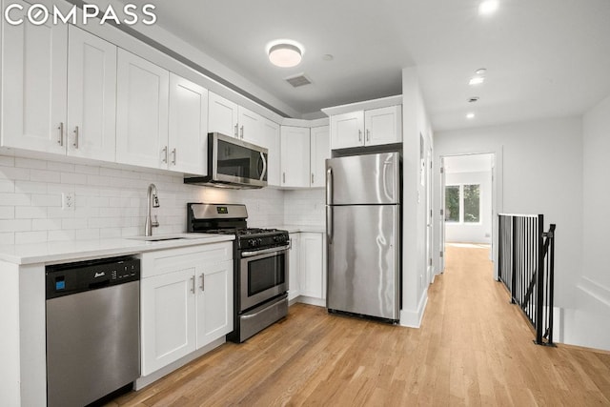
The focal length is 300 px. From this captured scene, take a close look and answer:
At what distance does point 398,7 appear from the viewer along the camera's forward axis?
2205 millimetres

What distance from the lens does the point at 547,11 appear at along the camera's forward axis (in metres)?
2.24

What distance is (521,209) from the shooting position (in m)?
5.07

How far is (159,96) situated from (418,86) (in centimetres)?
263

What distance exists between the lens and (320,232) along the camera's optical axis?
3605mm

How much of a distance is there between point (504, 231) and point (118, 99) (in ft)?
17.5

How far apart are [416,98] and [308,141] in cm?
144

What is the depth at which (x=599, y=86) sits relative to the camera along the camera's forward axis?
3631mm

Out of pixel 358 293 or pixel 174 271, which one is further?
pixel 358 293

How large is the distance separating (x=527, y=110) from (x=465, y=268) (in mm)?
3174

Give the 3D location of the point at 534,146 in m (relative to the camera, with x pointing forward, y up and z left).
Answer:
(5.00, 0.95, -3.80)

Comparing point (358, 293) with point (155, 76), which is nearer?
point (155, 76)

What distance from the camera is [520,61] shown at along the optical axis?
119 inches

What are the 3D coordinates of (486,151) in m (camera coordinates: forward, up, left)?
(5.29, 0.92, -3.19)

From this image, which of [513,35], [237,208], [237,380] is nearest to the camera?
[237,380]

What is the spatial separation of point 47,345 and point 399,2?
296cm

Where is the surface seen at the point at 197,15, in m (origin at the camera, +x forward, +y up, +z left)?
(2.32, 1.44, 0.82)

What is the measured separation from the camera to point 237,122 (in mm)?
3166

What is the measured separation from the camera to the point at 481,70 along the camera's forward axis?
3199 millimetres

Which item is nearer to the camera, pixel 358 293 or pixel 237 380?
pixel 237 380

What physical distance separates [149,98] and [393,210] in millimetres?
2377

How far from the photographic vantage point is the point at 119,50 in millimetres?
2082

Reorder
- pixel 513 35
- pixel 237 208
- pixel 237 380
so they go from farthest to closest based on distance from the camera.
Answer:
1. pixel 237 208
2. pixel 513 35
3. pixel 237 380
